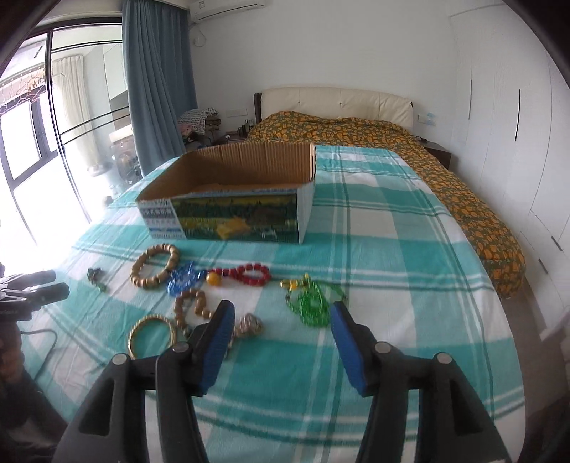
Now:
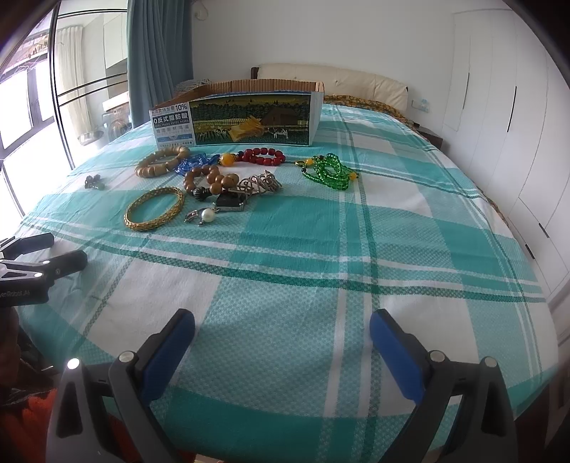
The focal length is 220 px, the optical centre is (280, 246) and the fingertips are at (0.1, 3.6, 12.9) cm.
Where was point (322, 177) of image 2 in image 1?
[304, 312]
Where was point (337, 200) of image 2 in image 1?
[315, 343]
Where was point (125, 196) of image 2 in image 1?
[126, 312]
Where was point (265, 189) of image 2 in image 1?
[246, 336]
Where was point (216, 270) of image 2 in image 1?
[208, 419]
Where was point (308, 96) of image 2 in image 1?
[294, 194]
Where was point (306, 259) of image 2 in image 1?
[276, 418]
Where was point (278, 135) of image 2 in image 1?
[266, 235]
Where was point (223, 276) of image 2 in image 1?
[214, 425]
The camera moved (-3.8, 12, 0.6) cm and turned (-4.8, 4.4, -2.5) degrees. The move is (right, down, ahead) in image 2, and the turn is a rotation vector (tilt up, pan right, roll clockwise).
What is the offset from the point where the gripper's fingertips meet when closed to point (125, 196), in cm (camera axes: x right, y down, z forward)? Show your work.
Same point in image 1: (126, 312)
Lens distortion: too large to triangulate
Estimated depth ≈ 21.2 cm
Right of the camera ≈ -18.8 cm
Down from the camera ≈ -6.0 cm
From the fingertips = (right, down, depth) − fingertips = (-18.8, -6.0, 21.2) − (0.1, 3.6, 12.9) = (-18.9, -9.6, 8.3) cm
Between the fingers? no
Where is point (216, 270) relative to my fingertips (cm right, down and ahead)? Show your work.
Same point in image 1: (208, 419)
Lens distortion: too large to triangulate
Estimated depth ≈ 13.9 cm
Right of the camera ≈ -4.3 cm
Down from the camera ≈ 1.6 cm
From the fingertips = (right, down, depth) − fingertips = (-4.3, 1.6, 13.9) − (0.1, 3.6, 12.9) = (-4.4, -2.0, 1.0) cm
Between the fingers? maybe
